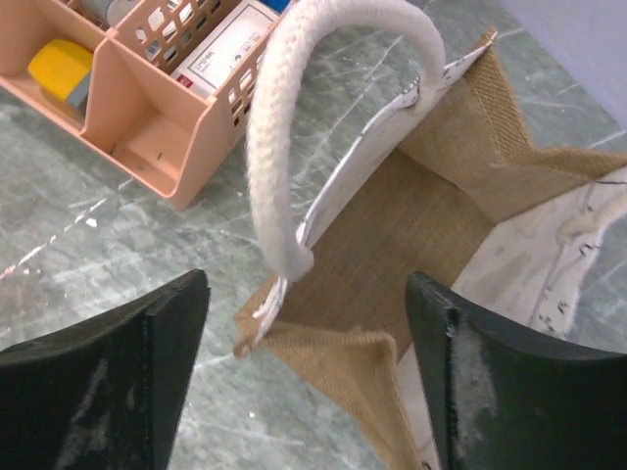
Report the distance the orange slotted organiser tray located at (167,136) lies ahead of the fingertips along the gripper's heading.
That'd be 7.5 inches.
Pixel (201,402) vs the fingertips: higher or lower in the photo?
In the photo, pixel (201,402) appears lower than the fingertips.
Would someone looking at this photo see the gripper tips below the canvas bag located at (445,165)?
Yes.
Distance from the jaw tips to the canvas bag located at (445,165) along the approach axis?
5.6 inches in the pointing direction.
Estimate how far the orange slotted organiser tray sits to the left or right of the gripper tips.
Roughly 5.1 inches to the left.
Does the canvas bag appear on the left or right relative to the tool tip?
That's right.
